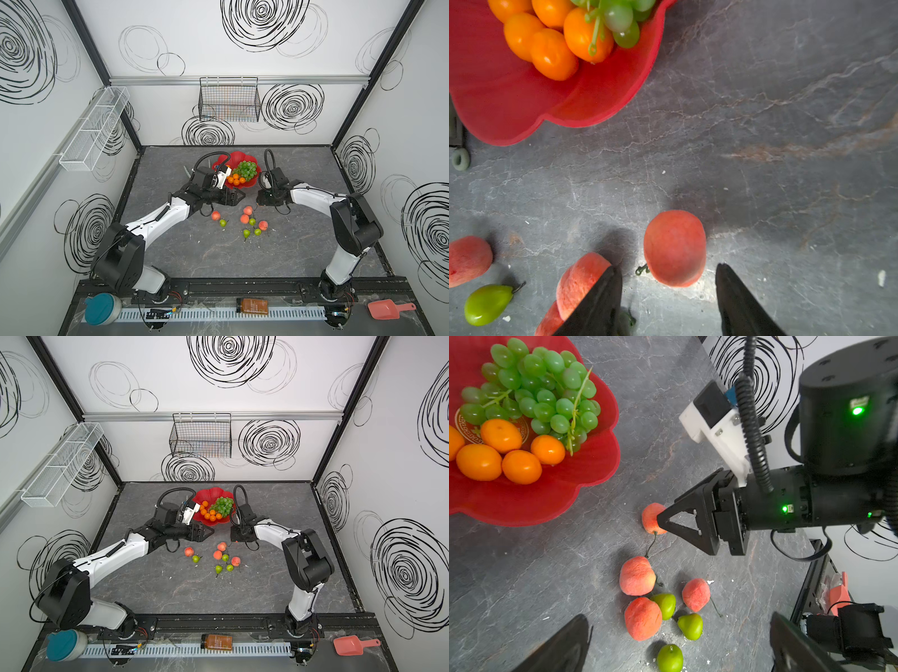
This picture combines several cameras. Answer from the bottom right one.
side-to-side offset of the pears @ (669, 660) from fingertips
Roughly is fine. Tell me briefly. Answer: Estimate: 10 millimeters to the left.
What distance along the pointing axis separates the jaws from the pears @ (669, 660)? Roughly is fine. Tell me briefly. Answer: Something like 68 millimeters.
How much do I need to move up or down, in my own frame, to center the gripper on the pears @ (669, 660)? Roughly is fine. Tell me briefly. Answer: Go 157 millimeters down.
